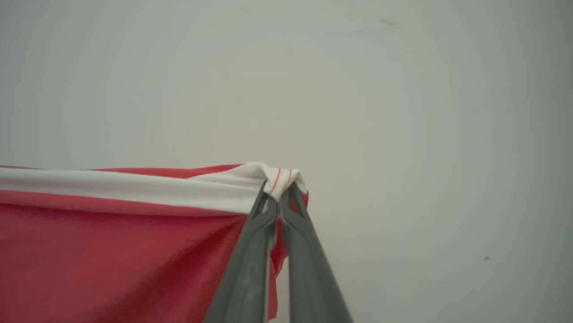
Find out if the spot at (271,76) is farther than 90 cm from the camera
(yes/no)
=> no
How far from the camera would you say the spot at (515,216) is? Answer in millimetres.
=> Close to 275 mm.
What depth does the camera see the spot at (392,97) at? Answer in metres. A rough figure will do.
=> Estimated at 0.37 m.
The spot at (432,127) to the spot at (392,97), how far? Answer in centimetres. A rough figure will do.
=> Approximately 8 cm.
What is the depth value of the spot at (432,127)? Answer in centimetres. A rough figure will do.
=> Its depth is about 35 cm.
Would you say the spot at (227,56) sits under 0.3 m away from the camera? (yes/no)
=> no
